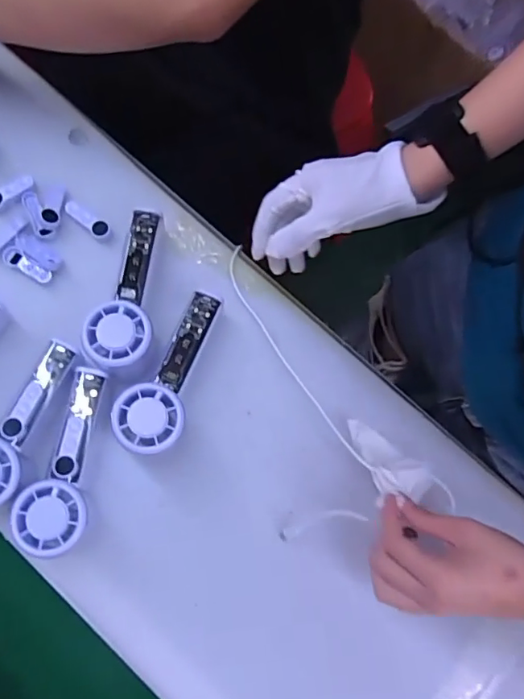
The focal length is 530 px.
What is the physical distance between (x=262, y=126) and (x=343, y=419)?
48.7 centimetres

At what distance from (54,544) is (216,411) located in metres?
0.177

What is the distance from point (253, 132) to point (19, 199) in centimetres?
38.3

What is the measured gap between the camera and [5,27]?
42.1cm

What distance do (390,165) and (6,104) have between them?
0.392 metres

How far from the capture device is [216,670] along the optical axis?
44.2 cm

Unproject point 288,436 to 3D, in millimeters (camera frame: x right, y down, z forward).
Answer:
(21, 80, 479)

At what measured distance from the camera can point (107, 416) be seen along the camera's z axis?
0.463 m

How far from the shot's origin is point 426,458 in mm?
458

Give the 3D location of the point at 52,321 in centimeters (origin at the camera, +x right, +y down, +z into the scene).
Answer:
(-20.3, -2.5, 49.4)

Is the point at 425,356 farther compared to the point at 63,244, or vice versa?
the point at 425,356

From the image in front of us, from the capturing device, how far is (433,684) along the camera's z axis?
449 mm

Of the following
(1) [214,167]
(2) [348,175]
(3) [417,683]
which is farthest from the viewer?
(1) [214,167]

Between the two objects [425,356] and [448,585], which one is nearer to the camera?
[448,585]

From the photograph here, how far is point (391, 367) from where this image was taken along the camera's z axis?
0.675 m

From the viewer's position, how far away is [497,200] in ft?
1.562

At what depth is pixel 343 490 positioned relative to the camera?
45.8 cm

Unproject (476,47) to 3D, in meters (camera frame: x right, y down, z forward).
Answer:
(0.487, -0.691, 1.310)

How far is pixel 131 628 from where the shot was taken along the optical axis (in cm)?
43.8

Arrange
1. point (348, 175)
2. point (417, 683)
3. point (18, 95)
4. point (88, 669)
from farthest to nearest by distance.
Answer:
point (88, 669) → point (18, 95) → point (417, 683) → point (348, 175)

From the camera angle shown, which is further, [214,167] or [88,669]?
[214,167]

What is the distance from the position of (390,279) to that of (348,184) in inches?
9.38

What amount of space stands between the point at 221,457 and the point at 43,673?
36.9cm
